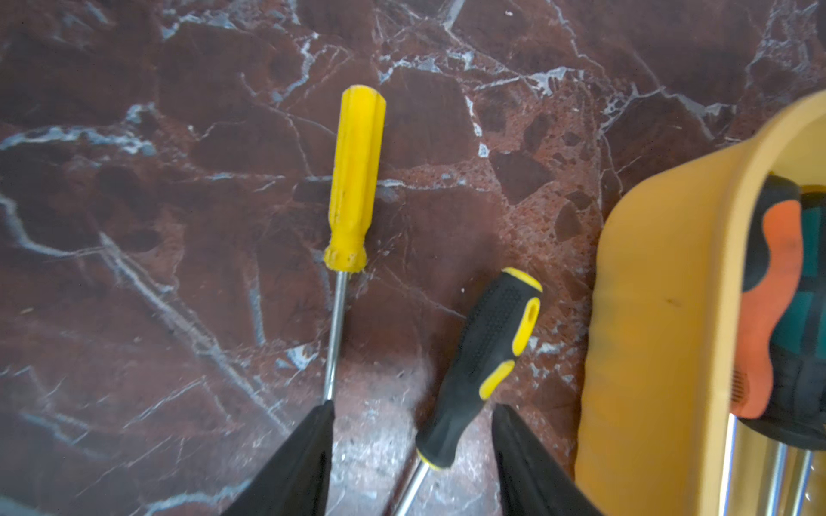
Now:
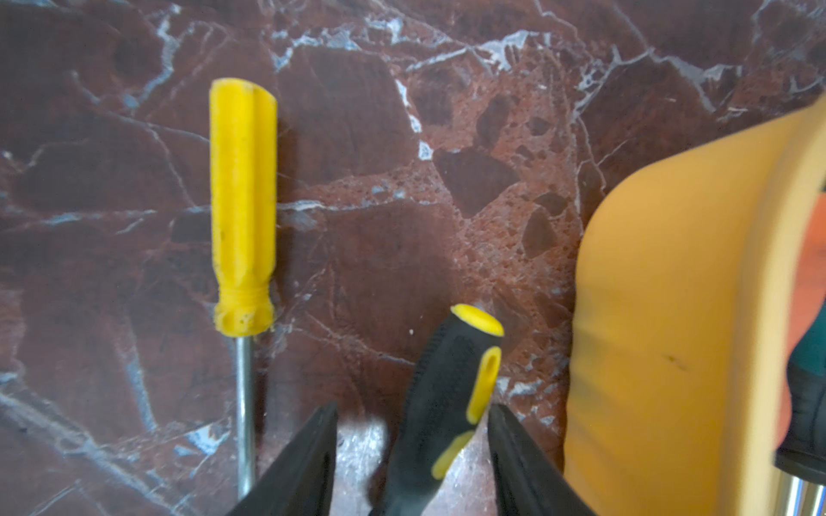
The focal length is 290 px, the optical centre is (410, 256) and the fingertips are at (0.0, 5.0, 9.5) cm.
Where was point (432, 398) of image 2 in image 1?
[486, 330]
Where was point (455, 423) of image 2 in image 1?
[502, 352]
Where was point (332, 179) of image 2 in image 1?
[413, 165]
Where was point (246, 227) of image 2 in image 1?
[360, 189]
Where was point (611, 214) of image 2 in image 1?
[626, 208]
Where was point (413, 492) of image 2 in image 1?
[463, 406]
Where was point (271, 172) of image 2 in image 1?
[378, 153]
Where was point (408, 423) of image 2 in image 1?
[462, 352]
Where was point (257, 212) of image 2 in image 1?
[367, 180]
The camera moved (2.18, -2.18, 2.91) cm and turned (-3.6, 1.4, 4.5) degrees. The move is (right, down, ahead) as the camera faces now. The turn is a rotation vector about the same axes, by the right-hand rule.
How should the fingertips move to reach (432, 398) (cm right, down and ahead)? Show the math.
Same point in image 1: (486, 330)
Lens distortion: small
Without the rotation = (486, 330) rotated by (3.6, -1.4, -4.5) degrees = (482, 305)
Parallax in y = 305 - 398 = -93 px
Pixels from centre = 305 - 256 = 49 px
Depth = (focal length * move down - pixels from centre * move ahead) / parallax = (290 * (-2.18) - 49 * 2.91) / (-93) = (-632.2 - 142.59) / (-93) = -774.79 / (-93) = 8.3 cm
Right of the camera: about 0.6 cm
Down from the camera: about 3.8 cm
Offset = (right, down, depth) - fingertips = (0.6, 3.8, 8.3) - (0.0, 5.0, 9.5) = (0.6, -1.2, -1.2) cm
Between the fingers? maybe
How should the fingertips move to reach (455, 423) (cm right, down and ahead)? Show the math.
Same point in image 1: (502, 352)
Lens distortion: small
Without the rotation = (502, 352) rotated by (3.6, -1.4, -4.5) degrees = (499, 325)
Parallax in y = 325 - 423 = -98 px
Pixels from centre = 325 - 256 = 69 px
Depth = (focal length * move down - pixels from centre * move ahead) / parallax = (290 * (-2.18) - 69 * 2.91) / (-98) = (-632.2 - 200.79) / (-98) = -832.99 / (-98) = 8.5 cm
Right of the camera: about 1.3 cm
Down from the camera: about 4.6 cm
Offset = (right, down, depth) - fingertips = (1.3, 4.6, 8.5) - (0.0, 5.0, 9.5) = (1.3, -0.4, -1.0) cm
Between the fingers? yes
